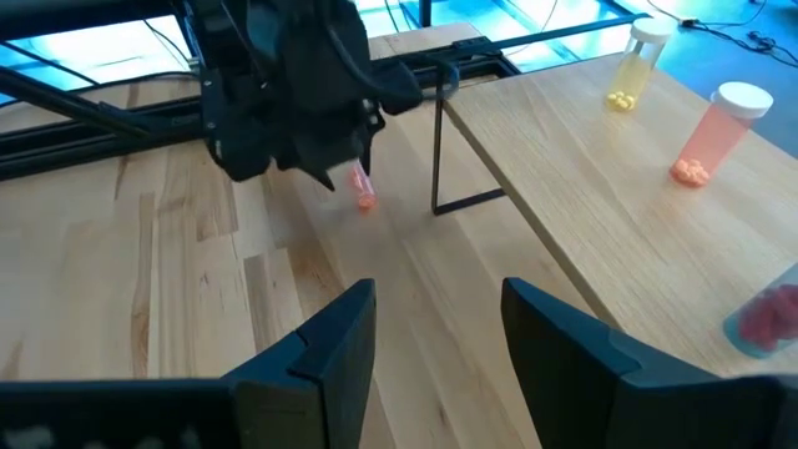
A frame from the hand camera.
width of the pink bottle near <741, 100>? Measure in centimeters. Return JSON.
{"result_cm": 2.6}
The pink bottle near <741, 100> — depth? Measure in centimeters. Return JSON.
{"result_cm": 21.9}
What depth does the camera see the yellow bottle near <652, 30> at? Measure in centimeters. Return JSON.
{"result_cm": 27.3}
